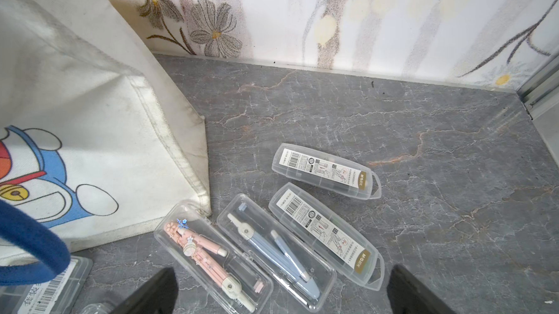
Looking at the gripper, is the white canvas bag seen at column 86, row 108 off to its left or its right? Pretty sure it's left.
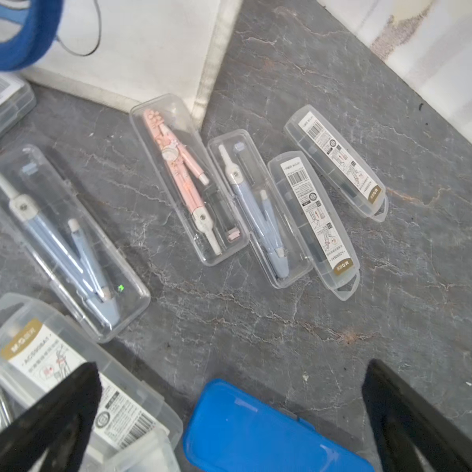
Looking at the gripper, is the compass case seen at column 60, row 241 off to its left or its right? Pretty sure it's left.
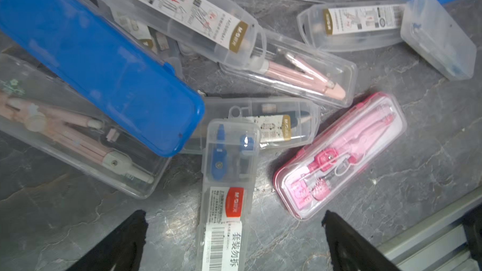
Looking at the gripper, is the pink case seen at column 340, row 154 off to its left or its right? Pretty sure it's right.
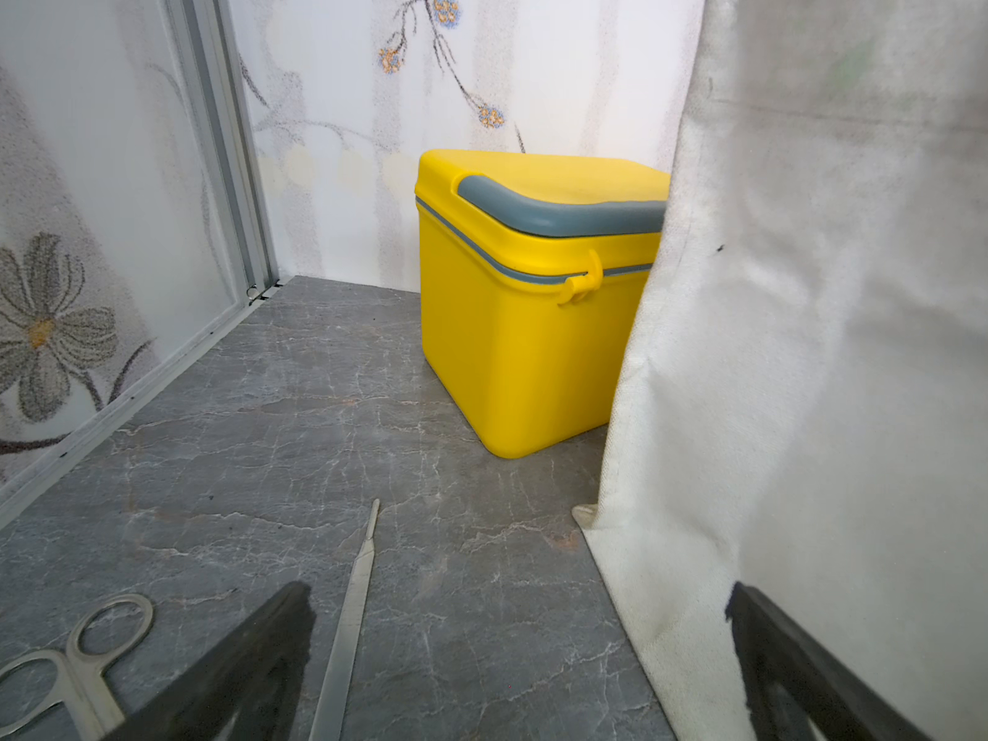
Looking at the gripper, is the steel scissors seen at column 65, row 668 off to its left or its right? Pretty sure it's left.
